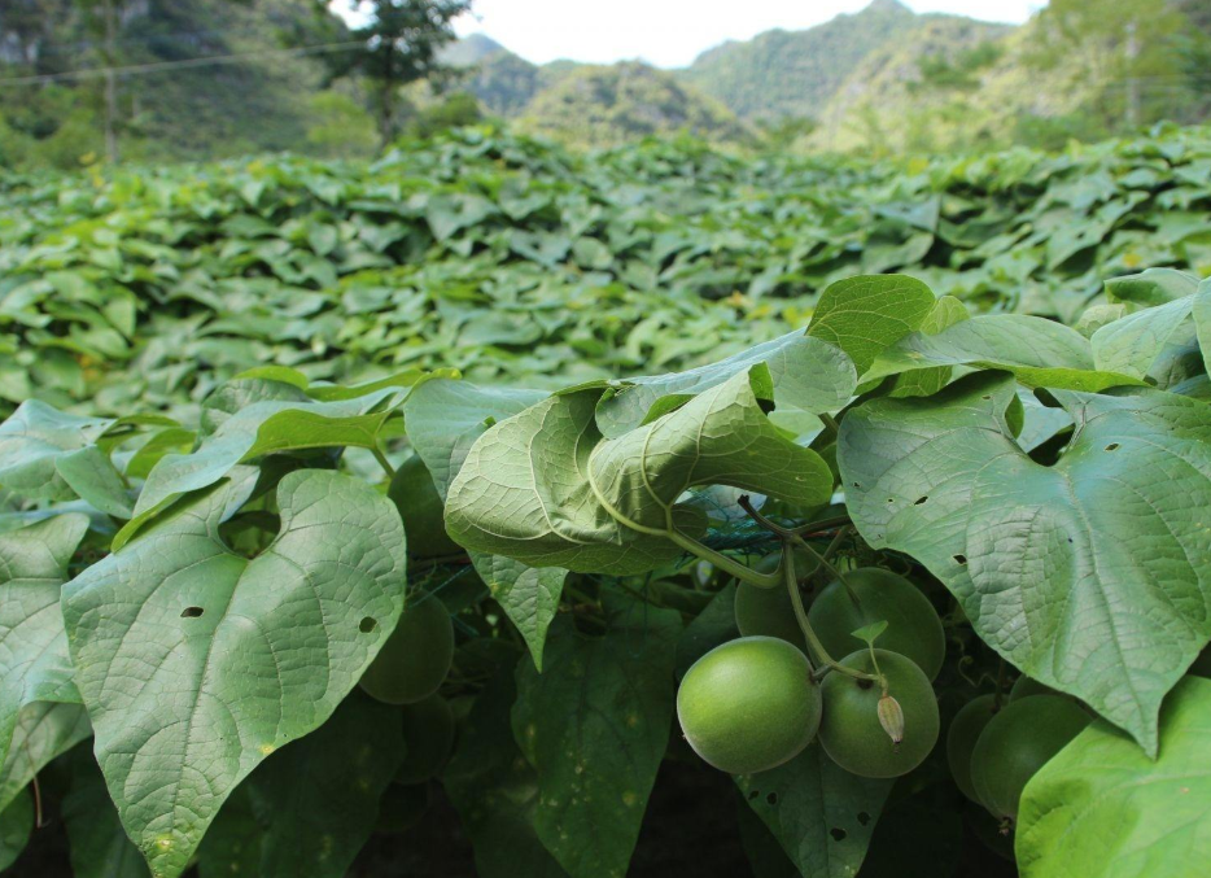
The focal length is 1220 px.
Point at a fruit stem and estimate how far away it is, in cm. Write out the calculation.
Location: (808, 624)
Edges: (782, 542), (884, 688)
Size in pixels = √((884 - 782)² + (688 - 542)²) = 178 px
Physical size ≈ 7.2 cm
Distance from the camera = focal length × physical size / size in pixels = 1220 × 7.2 / 178 = 49.3 cm
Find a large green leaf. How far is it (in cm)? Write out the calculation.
Location: (620, 479)
Edges: (446, 510), (814, 453)
Size in pixels = √((814 - 446)² + (510 - 453)²) = 372 px
Physical size ≈ 15.2 cm
Distance from the camera = focal length × physical size / size in pixels = 1220 × 15.2 / 372 = 49.8 cm
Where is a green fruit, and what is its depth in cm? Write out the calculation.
Location: (875, 608)
Edges: (816, 598), (945, 638)
Size in pixels = √((945 - 816)² + (638 - 598)²) = 135 px
Physical size ≈ 5.8 cm
Distance from the camera = focal length × physical size / size in pixels = 1220 × 5.8 / 135 = 52.4 cm
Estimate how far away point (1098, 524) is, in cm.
45.5
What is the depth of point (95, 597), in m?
0.548
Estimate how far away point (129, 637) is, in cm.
53.9
